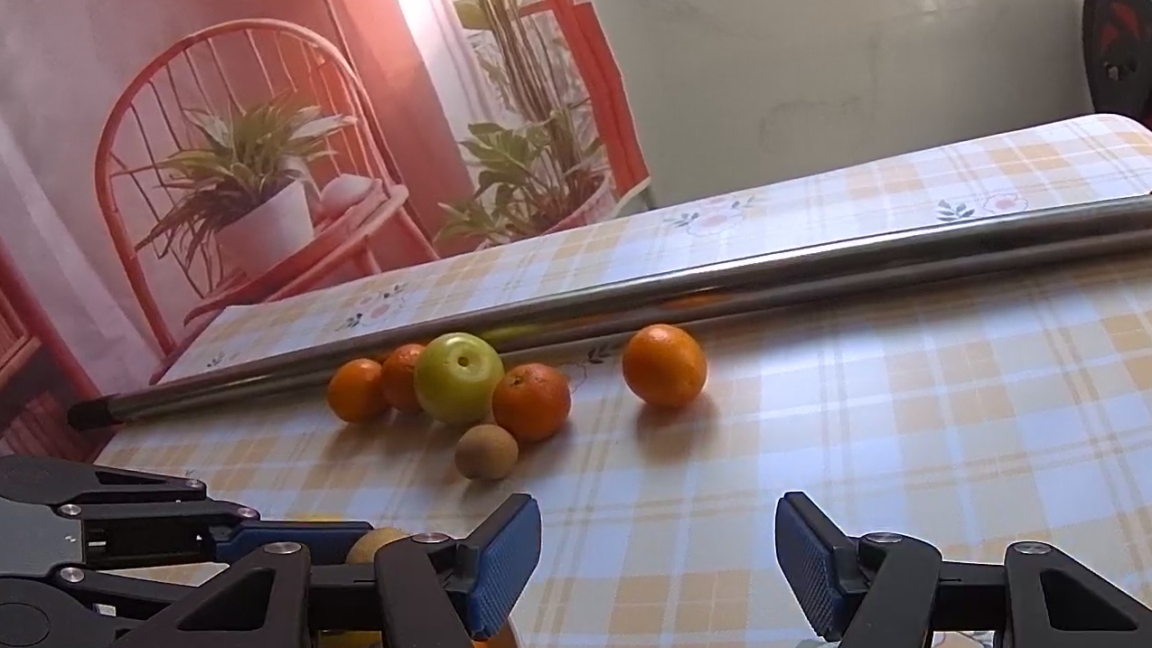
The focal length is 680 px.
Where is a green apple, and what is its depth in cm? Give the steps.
Position in the image: (460, 370)
Opposite edges: (438, 420), (473, 336)
Size in pixels = sqrt((473 - 438)^2 + (420 - 336)^2) = 91 px
True size ≈ 4.6 cm
Depth = focal length * true size / size in pixels = 680 * 4.6 / 91 = 34.4 cm
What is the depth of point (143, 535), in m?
0.159
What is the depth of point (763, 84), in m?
1.323
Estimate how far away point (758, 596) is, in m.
0.217
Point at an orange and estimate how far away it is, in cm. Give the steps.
Position in the image: (666, 366)
Opposite edges: (622, 366), (707, 366)
Size in pixels = 707 - 622 = 85 px
True size ≈ 3.8 cm
Depth = focal length * true size / size in pixels = 680 * 3.8 / 85 = 30.4 cm
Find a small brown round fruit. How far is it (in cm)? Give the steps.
Position in the image: (485, 452)
Opposite edges: (486, 424), (486, 480)
Size in pixels = 480 - 424 = 56 px
True size ≈ 2.6 cm
Depth = focal length * true size / size in pixels = 680 * 2.6 / 56 = 31.6 cm
